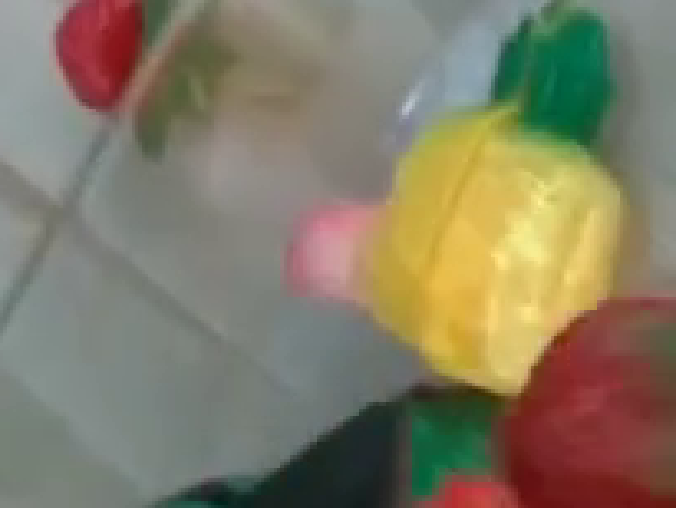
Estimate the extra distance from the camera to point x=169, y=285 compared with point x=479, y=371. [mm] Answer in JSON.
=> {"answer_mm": 91}
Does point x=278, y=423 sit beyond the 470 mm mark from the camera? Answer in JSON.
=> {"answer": false}
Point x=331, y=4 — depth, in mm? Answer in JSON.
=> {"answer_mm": 259}
